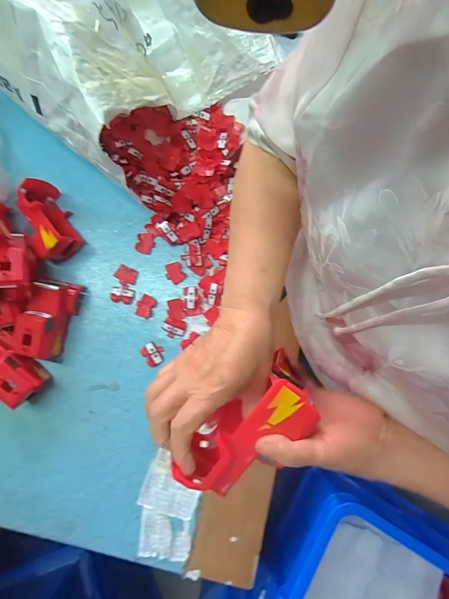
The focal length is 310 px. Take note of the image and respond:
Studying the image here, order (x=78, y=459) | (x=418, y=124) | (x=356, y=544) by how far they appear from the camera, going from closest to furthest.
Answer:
1. (x=418, y=124)
2. (x=78, y=459)
3. (x=356, y=544)

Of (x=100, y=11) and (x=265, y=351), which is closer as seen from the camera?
(x=265, y=351)

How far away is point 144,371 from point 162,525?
0.753 feet

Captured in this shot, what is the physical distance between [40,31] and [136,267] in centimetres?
33.5

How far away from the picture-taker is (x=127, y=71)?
42.6 centimetres

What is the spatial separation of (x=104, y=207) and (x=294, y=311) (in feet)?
1.351

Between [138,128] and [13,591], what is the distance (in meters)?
1.056

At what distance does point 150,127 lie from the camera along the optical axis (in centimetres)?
56.7

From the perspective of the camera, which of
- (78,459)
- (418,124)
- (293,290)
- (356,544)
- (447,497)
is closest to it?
(418,124)

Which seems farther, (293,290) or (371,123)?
(293,290)

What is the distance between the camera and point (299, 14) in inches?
4.36

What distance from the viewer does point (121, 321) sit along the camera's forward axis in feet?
1.838

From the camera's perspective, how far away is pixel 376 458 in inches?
10.57

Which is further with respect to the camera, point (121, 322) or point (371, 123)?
point (121, 322)

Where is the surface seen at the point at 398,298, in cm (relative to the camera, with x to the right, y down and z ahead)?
(11.6, -0.1, 20.2)

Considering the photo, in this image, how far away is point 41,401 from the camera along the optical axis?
1.792 feet

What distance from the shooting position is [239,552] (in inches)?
19.77

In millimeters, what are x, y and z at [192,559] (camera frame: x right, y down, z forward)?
(-44, 383, 503)

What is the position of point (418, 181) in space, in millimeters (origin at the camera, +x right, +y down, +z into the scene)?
(105, -64, 158)

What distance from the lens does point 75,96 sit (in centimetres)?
37.9

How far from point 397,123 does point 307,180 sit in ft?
0.249

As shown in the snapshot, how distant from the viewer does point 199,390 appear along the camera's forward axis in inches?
10.72
